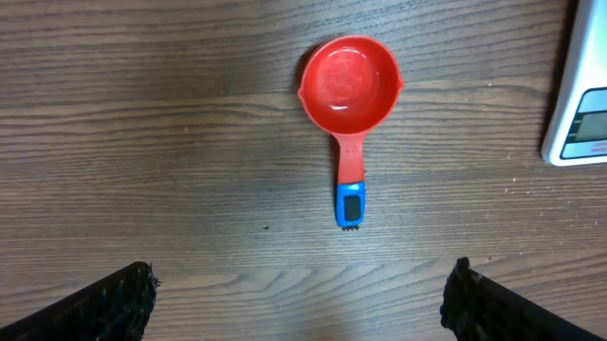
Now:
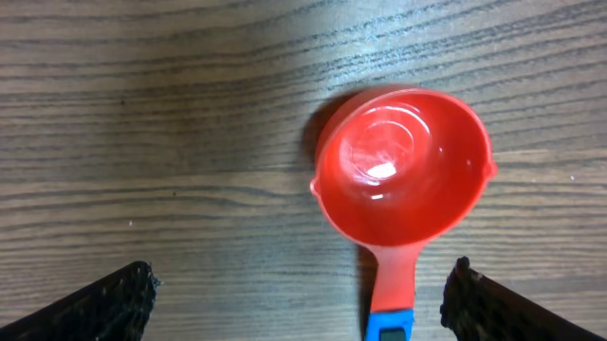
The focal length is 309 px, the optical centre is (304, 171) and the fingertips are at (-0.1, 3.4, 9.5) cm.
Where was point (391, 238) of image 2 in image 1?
[348, 130]
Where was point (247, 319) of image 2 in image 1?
[258, 197]
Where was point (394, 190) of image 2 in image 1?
[352, 104]
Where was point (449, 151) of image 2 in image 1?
[381, 76]
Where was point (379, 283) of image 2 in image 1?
[342, 162]
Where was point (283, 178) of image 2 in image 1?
[283, 98]
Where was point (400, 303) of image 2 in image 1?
[355, 177]
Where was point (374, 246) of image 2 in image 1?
[337, 134]
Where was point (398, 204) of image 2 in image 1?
[355, 111]
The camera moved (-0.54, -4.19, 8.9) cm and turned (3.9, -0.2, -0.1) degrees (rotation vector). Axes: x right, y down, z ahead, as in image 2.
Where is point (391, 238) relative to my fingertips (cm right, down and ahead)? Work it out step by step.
Match in image 1: (348, 130)
Lens distortion: small
Corrected for the turn = (348, 130) rotated by (-3.9, 0.2, 0.1) degrees = (349, 151)
Disparity in y = 151 - 238 = -87 px
Pixels from centre = 151 - 171 = -20 px
Depth = (focal length * move down - pixels from centre * move ahead) / disparity = (309 * (-4.19) - (-20) * 8.9) / (-87) = (-1294.71 - (-178)) / (-87) = -1116.71 / (-87) = 12.8 cm
Right of the camera = (x - centre x) * depth / focal length = (391 - 304) * 12.8 / 309 = 3.6 cm
Down from the camera = (y - centre y) * depth / focal length = (238 - 171) * 12.8 / 309 = 2.8 cm
From the fingertips = (right, down, depth) - fingertips = (3.6, 2.8, 12.8) - (-0.1, 3.4, 9.5) = (3.7, -0.6, 3.3) cm
Would the fingertips close on that exact spot? no
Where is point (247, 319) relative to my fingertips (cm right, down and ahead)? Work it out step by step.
Match in image 1: (258, 197)
Lens distortion: small
Corrected for the turn = (258, 197) rotated by (-3.9, 0.2, 0.1) degrees = (259, 218)
Disparity in y = 218 - 319 = -101 px
Pixels from centre = 218 - 171 = 47 px
Depth = (focal length * move down - pixels from centre * move ahead) / disparity = (309 * (-4.19) - 47 * 8.9) / (-101) = (-1294.71 - 418.3) / (-101) = -1713.01 / (-101) = 17.0 cm
Right of the camera = (x - centre x) * depth / focal length = (247 - 304) * 17.0 / 309 = -3.1 cm
Down from the camera = (y - centre y) * depth / focal length = (319 - 171) * 17.0 / 309 = 8.1 cm
From the fingertips = (right, down, depth) - fingertips = (-3.1, 8.1, 17.0) - (-0.1, 3.4, 9.5) = (-3.0, 4.7, 7.5) cm
Would the fingertips close on that exact spot? no
